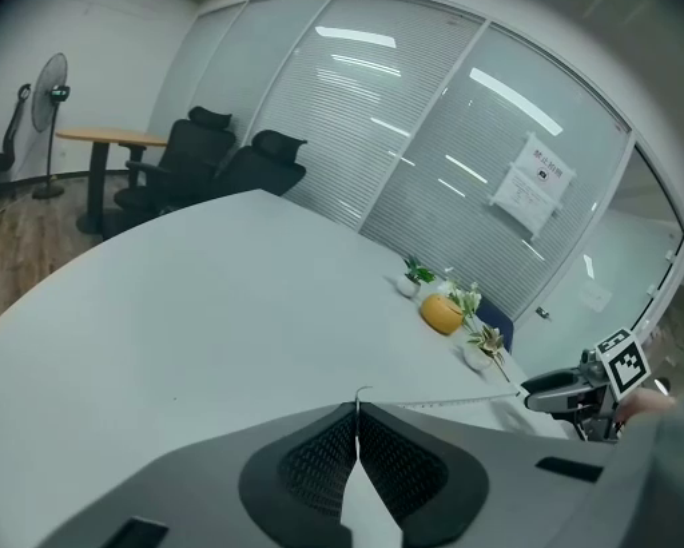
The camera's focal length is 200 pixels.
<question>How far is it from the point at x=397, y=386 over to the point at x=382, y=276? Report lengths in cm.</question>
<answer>37.1</answer>
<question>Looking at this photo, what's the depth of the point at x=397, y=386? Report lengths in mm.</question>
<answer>212</answer>
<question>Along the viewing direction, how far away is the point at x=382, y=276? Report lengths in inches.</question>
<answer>21.9</answer>
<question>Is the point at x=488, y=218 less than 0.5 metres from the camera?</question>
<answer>no</answer>
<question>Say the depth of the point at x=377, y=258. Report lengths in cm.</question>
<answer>69.9</answer>
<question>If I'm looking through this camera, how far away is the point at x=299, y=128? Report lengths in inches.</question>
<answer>47.9</answer>
